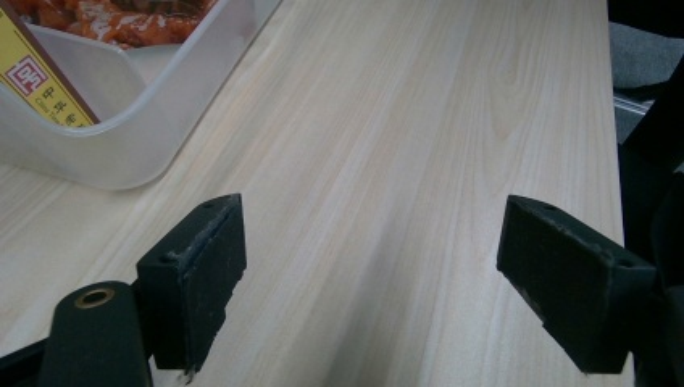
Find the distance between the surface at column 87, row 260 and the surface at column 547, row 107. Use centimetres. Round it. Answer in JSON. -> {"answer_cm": 27}
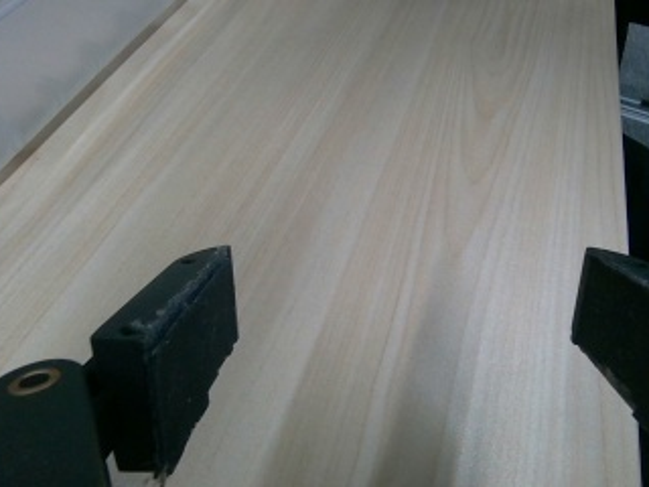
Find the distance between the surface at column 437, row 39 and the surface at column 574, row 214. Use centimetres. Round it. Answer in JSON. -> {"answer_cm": 13}
